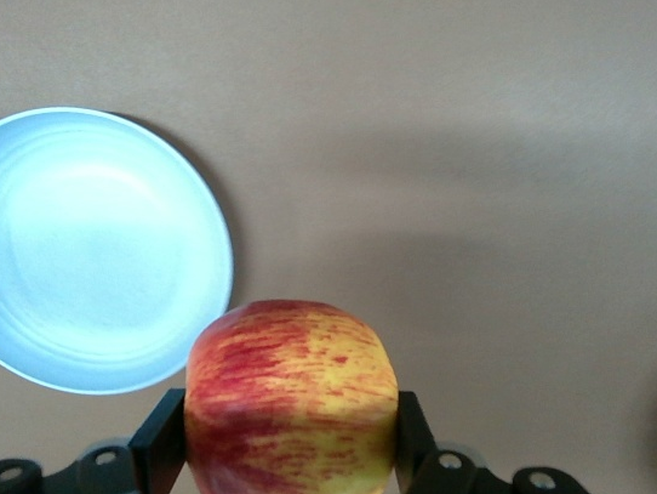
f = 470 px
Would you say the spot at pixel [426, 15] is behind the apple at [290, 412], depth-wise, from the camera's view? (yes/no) Yes
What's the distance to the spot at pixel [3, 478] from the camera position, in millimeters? 99 millimeters
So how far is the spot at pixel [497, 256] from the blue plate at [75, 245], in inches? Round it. 12 inches
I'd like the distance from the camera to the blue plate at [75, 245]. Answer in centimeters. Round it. 33 centimeters
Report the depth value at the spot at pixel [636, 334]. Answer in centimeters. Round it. 38 centimeters
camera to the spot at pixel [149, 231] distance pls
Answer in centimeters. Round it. 33 centimeters
